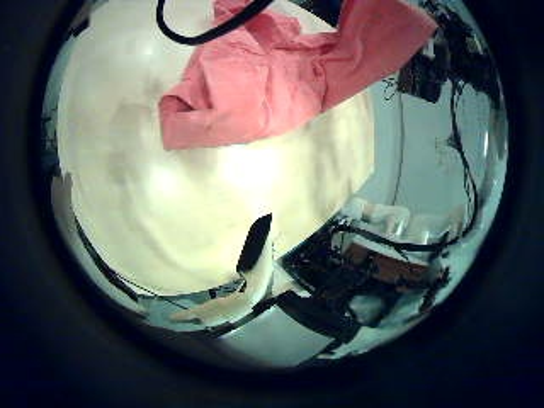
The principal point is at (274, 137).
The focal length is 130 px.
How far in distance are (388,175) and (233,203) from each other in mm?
1366

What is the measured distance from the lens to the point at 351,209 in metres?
0.463

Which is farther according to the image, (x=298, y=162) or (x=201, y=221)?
(x=298, y=162)

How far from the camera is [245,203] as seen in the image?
0.226 metres

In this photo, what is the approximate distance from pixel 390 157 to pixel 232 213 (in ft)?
4.299

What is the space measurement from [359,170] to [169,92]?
70.8cm

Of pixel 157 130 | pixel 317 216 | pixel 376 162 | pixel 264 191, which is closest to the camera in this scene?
pixel 157 130

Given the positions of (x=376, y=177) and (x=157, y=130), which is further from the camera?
(x=376, y=177)

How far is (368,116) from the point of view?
580 millimetres

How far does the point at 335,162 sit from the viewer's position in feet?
1.292

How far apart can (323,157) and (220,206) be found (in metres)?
0.293

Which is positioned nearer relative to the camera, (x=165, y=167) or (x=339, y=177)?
(x=165, y=167)

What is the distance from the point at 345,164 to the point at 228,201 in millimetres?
419

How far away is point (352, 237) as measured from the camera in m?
1.092

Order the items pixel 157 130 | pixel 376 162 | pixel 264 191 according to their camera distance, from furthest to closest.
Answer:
pixel 376 162 > pixel 264 191 > pixel 157 130

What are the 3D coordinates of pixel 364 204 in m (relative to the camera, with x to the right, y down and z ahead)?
(0.389, 0.288, 0.437)

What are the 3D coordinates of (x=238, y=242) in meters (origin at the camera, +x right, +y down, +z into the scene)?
(-0.073, 0.218, 0.215)

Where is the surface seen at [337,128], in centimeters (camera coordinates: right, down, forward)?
(20.7, -3.1, 39.4)

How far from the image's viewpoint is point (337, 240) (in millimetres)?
967

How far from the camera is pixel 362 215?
41.4 cm

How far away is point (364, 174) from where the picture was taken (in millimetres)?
576

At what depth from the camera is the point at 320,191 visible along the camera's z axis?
354mm
